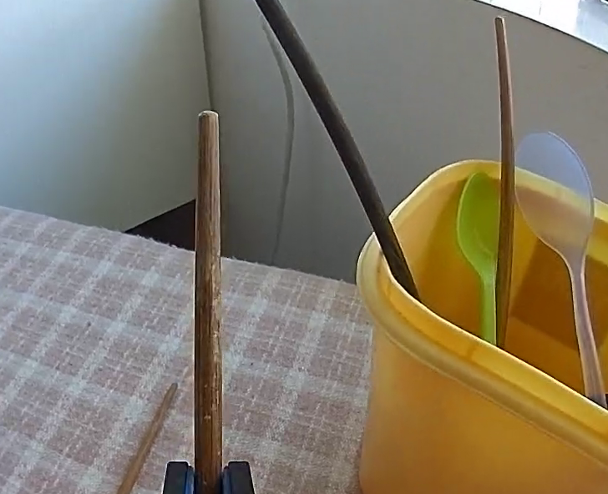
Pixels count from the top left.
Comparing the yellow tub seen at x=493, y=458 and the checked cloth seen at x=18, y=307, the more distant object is the checked cloth.
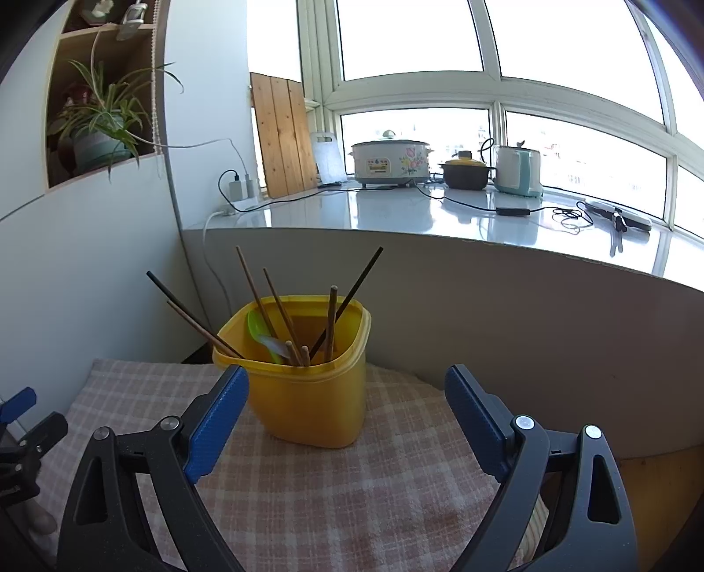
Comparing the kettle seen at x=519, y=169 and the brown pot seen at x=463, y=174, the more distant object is the brown pot.
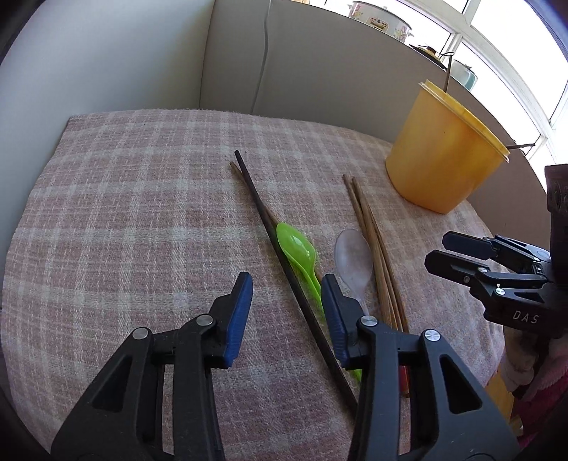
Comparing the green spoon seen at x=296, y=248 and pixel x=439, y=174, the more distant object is pixel x=439, y=174.
